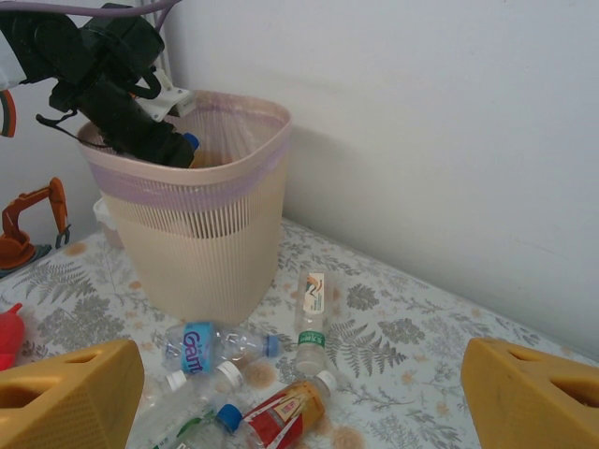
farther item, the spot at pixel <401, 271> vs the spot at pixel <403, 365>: The spot at pixel <401, 271>.
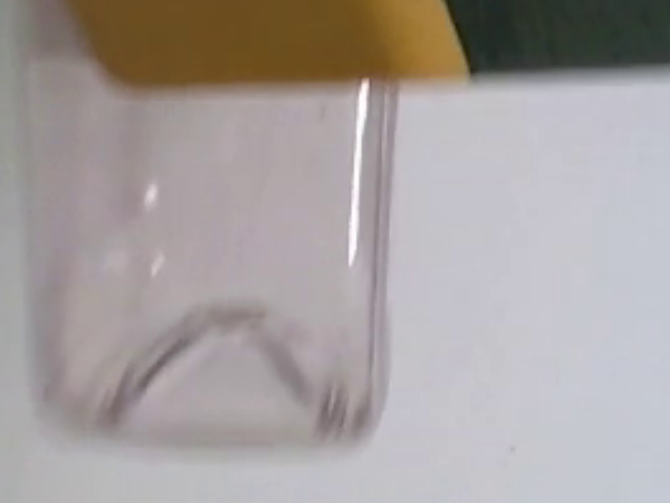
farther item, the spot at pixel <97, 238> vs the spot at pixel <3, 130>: The spot at pixel <3, 130>.
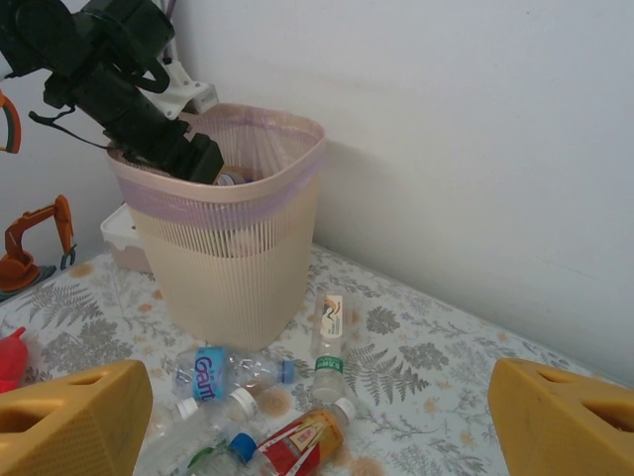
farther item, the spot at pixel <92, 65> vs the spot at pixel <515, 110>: The spot at pixel <515, 110>.
